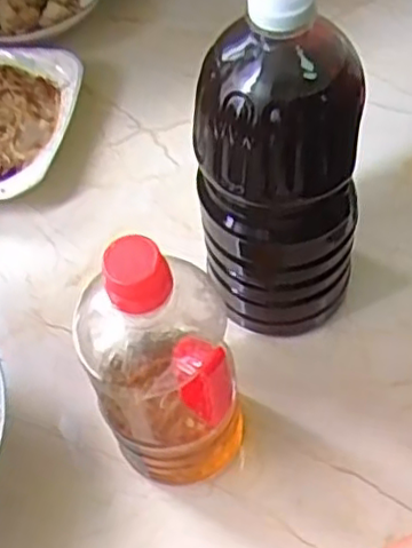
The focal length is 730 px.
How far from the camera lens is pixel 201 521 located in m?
0.51

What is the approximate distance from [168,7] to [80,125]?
0.754ft

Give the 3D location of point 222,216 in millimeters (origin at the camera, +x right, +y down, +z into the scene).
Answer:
(11, -37, 476)

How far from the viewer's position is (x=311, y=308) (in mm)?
569

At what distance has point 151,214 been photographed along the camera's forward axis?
0.66 m

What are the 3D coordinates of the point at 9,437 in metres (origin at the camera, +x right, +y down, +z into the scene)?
(-0.152, 0.127, 0.564)

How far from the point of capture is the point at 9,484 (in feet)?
1.76

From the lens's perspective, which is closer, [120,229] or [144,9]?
[120,229]

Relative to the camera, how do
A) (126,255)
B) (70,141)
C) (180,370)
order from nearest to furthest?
1. (126,255)
2. (180,370)
3. (70,141)

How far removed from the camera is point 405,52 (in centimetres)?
75.6

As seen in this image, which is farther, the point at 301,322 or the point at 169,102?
the point at 169,102

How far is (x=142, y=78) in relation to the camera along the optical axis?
0.79m

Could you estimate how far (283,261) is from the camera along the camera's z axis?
495 mm

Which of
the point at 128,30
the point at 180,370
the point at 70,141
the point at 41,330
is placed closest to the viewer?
the point at 180,370

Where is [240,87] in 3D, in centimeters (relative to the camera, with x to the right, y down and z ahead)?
(1.9, -10.0, 39.9)

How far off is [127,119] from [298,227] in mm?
328

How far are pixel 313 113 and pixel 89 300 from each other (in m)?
0.16

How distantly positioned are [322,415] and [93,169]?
1.057 ft

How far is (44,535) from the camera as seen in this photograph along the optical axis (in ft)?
1.69

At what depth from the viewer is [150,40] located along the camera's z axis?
32.88 inches

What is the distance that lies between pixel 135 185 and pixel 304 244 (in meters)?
0.26

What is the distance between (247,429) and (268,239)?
0.15 meters

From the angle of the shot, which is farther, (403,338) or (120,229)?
(120,229)
